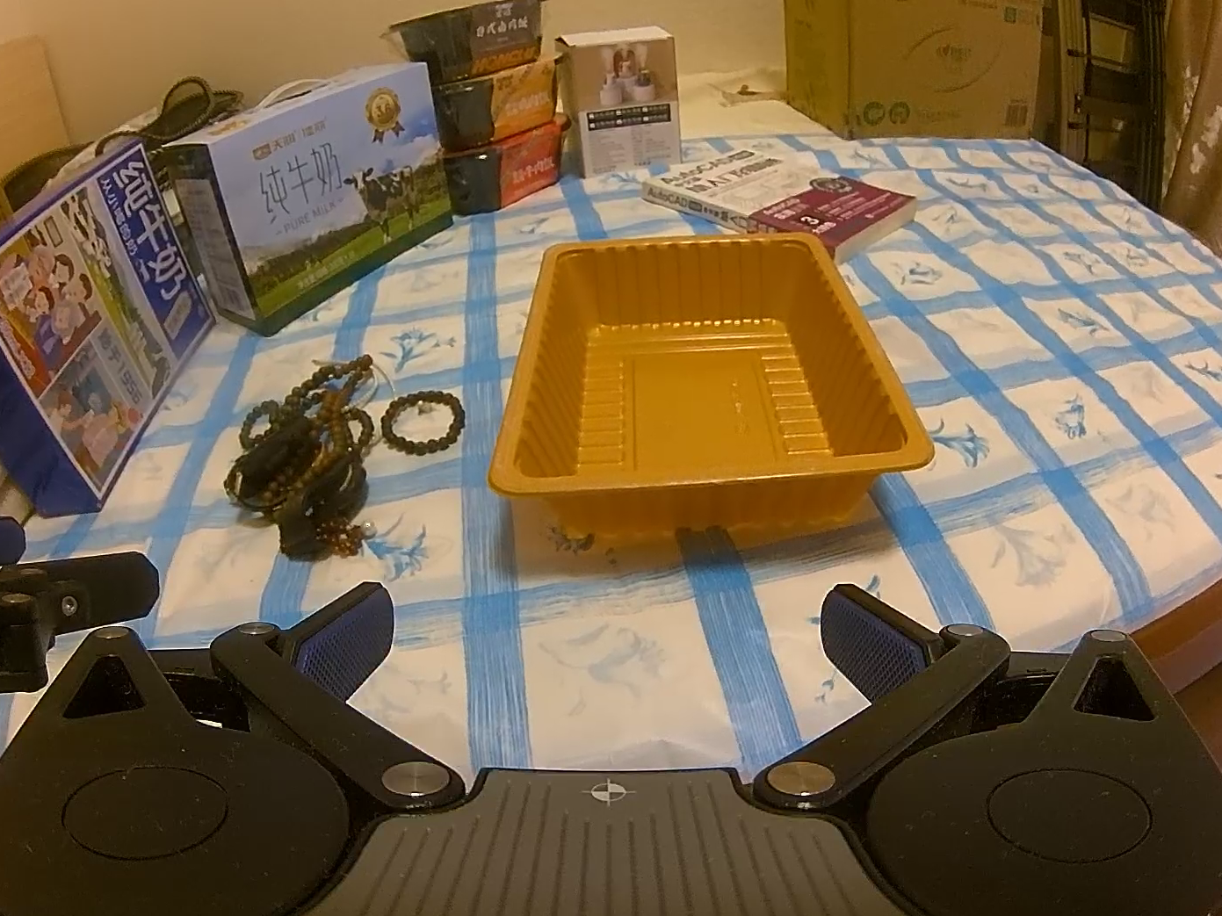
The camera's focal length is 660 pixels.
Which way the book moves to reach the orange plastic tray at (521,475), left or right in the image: left.
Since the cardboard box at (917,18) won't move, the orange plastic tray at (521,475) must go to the right in the image to meet it.
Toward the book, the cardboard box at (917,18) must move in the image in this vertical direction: down.
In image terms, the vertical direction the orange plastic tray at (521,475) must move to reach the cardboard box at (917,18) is up.
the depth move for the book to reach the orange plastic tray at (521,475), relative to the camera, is closer
